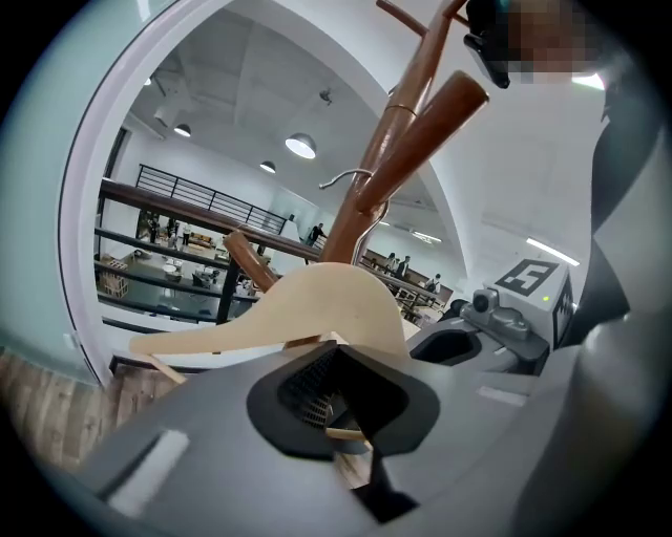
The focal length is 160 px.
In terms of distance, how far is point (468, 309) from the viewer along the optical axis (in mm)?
142

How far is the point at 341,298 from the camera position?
0.332ft

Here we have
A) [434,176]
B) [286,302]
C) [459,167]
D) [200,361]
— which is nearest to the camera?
[286,302]

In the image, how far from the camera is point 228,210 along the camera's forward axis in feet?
17.490

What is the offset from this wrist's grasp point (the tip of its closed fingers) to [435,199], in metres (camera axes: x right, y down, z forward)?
(1.326, -0.975, 1.751)

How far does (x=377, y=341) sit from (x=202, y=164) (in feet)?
23.317

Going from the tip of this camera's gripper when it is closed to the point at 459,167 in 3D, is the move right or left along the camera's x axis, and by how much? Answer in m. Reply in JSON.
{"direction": "right", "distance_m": 1.687}

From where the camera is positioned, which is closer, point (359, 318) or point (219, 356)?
point (359, 318)

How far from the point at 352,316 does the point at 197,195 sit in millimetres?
7066

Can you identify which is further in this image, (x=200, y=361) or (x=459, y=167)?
(x=459, y=167)

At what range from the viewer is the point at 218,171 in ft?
14.451

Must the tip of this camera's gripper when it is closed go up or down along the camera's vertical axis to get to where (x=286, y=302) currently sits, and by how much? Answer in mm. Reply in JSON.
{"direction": "up", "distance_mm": 31}

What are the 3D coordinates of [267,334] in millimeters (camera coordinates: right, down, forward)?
(-46, 44, 94)

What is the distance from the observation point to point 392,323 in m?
0.107

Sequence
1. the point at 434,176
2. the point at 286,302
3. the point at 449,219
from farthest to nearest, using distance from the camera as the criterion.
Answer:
the point at 449,219, the point at 434,176, the point at 286,302

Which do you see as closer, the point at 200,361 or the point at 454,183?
the point at 200,361

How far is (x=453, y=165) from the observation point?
154.3 centimetres

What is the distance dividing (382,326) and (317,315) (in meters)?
0.046

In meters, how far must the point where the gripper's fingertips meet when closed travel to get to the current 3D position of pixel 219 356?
1.303

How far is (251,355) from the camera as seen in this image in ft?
3.562

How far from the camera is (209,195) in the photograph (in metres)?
4.636

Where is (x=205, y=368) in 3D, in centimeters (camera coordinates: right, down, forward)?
(-87.0, 67.1, 76.2)

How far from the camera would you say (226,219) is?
0.673 m

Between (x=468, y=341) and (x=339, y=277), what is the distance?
140mm

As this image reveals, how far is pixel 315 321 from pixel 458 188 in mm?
2772

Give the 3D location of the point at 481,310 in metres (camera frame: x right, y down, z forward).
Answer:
(0.148, 0.045, 0.127)
